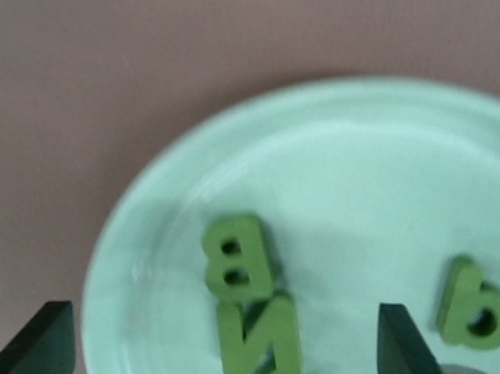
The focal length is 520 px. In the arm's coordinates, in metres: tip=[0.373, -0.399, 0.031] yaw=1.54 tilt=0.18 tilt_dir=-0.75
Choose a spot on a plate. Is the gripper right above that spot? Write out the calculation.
Plate: at (388, 186)
Where the gripper would land: (237, 293)
Offset right in the picture ≈ 0.052 m
Offset up in the picture ≈ 0.041 m
Picture right, in the arm's axes = (cos(yaw), sin(yaw)) = (cos(1.54), sin(1.54)) = (0.031, 1.000)
Picture up, in the arm's axes = (-sin(yaw), cos(yaw)) = (-1.000, 0.031)
Move = offset right * picture right + offset up * picture up = 0.052 * (0.031, 1.000) + 0.041 * (-1.000, 0.031) = (-0.039, 0.053) m
Target = tip + move = (0.373, -0.399) + (-0.039, 0.053) = (0.334, -0.346) m
Length of the move = sqrt((-0.039)^2 + 0.053^2) = 0.066 m
Lined up (within 0.02 m)? 0.066 >= 0.02, so no
